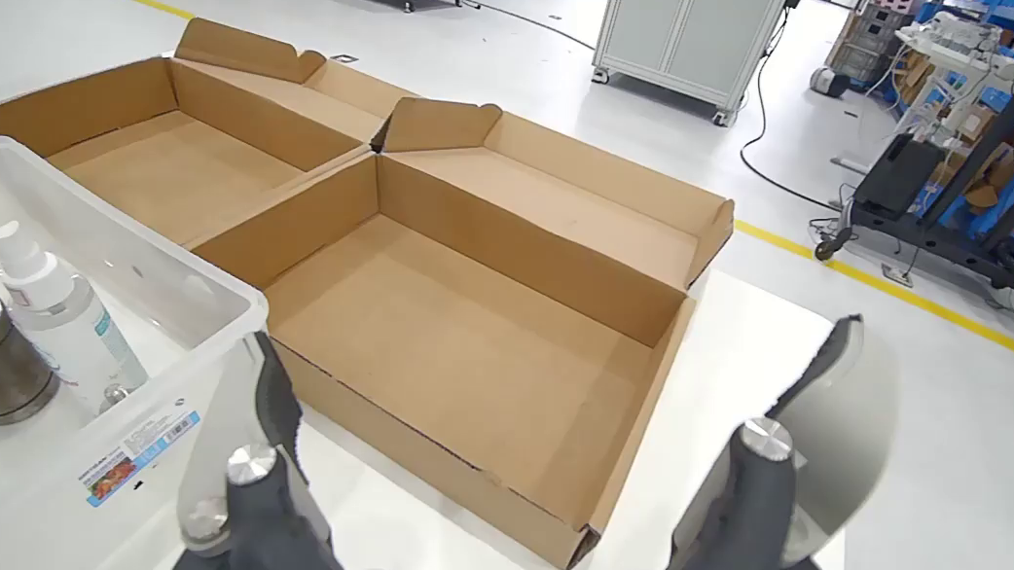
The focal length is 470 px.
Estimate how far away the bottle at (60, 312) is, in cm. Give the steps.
Real size ≈ 4.2 cm
Edges: (29, 338), (92, 287)
Size in pixels = √((92 − 29)² + (338 − 287)²) = 81 px
Distance = focal length × real size / size in pixels = 470 × 4.2 / 81 = 24.4 cm
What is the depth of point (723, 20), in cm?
223.7
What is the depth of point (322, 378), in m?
0.29
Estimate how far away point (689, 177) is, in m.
2.02
